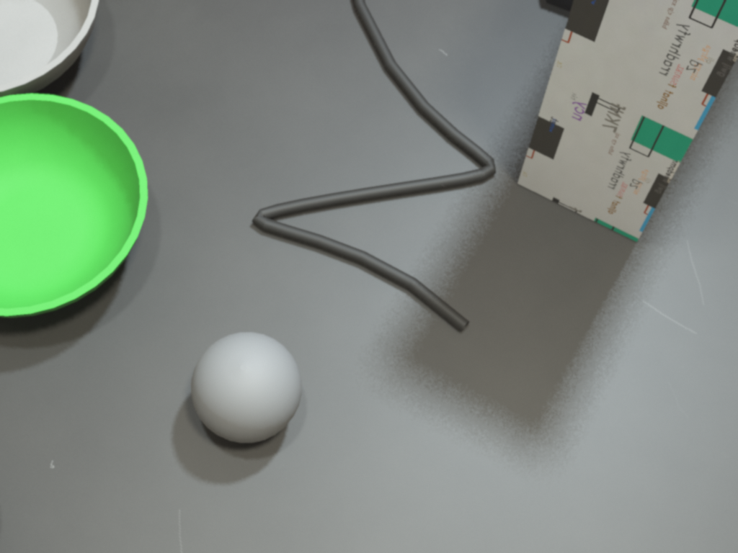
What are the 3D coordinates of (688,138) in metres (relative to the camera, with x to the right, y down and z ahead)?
(0.119, -0.051, 0.424)

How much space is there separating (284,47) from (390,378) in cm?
17.3

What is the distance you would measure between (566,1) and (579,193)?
11.2 centimetres

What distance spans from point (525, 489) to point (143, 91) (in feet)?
0.81

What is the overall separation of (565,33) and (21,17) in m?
0.27

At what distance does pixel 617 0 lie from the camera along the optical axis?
0.38 meters

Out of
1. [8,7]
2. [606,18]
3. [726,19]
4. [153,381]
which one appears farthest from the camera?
[8,7]

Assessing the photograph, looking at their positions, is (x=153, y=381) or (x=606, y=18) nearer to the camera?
(x=606, y=18)

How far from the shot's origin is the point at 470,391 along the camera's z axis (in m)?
0.47

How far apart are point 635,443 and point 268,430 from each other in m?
0.15

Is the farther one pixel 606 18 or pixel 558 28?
pixel 558 28

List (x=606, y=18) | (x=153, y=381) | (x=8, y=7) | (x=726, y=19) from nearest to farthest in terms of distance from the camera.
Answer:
(x=726, y=19) → (x=606, y=18) → (x=153, y=381) → (x=8, y=7)

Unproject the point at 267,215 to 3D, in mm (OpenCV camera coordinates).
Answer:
(-44, -26, 493)

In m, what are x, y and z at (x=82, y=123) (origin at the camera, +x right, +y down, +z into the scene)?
(-0.122, -0.065, 0.487)

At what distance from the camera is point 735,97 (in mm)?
535

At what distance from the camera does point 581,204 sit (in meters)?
0.50

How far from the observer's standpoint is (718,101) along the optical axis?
0.53 meters

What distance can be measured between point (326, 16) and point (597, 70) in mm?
172

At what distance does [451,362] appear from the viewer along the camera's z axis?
0.47 metres

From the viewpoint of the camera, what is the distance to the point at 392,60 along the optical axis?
53.0 cm

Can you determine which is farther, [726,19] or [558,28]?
[558,28]

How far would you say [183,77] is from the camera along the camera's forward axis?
0.53m

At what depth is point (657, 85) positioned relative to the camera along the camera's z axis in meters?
0.41
